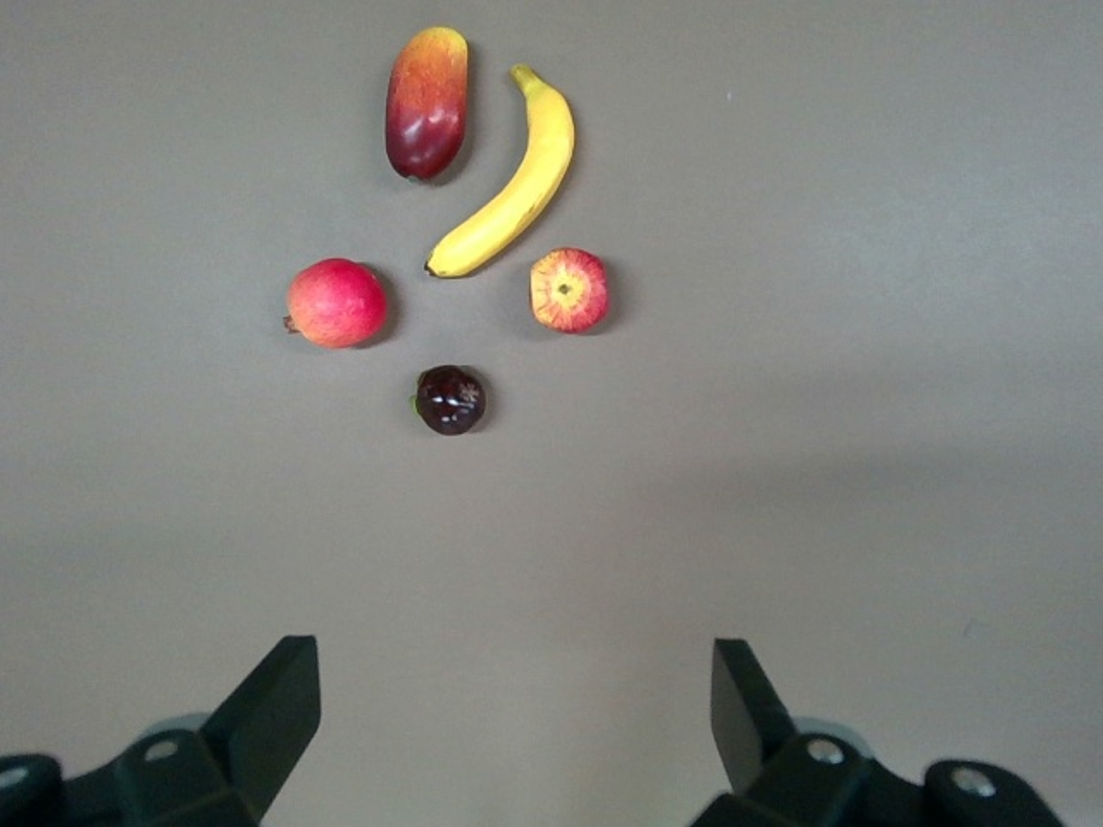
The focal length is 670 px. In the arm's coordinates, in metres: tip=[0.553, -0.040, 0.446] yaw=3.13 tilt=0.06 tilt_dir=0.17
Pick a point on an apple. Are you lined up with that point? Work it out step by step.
Apple: at (569, 292)
Spot straight below the gripper: (575, 439)
Error right in the picture ~ -0.001 m
Error up in the picture ~ 0.128 m
Picture right, in the arm's axes = (cos(yaw), sin(yaw)) = (cos(3.13), sin(3.13)) = (-1.000, 0.012)
Picture up, in the arm's axes = (-sin(yaw), cos(yaw)) = (-0.012, -1.000)
Move = error right * picture right + error up * picture up = -0.001 * (-1.000, 0.012) + 0.128 * (-0.012, -1.000) = (-0.001, -0.128) m
Target = tip + move = (0.553, -0.040) + (-0.001, -0.128) = (0.552, -0.168) m
Distance to move = sqrt((-0.001)**2 + (-0.128)**2) = 0.128 m
Lined up (within 0.02 m)? 0.128 >= 0.02, so no
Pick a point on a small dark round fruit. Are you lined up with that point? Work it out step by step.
Small dark round fruit: at (450, 400)
Spot straight below the gripper: (575, 439)
Error right in the picture ~ -0.103 m
Error up in the picture ~ 0.041 m
Picture right, in the arm's axes = (cos(yaw), sin(yaw)) = (cos(3.13), sin(3.13)) = (-1.000, 0.012)
Picture up, in the arm's axes = (-sin(yaw), cos(yaw)) = (-0.012, -1.000)
Move = error right * picture right + error up * picture up = -0.103 * (-1.000, 0.012) + 0.041 * (-0.012, -1.000) = (0.103, -0.042) m
Target = tip + move = (0.553, -0.040) + (0.103, -0.042) = (0.656, -0.082) m
Distance to move = sqrt(0.103**2 + (-0.042)**2) = 0.111 m
Lined up (within 0.02 m)? 0.111 >= 0.02, so no
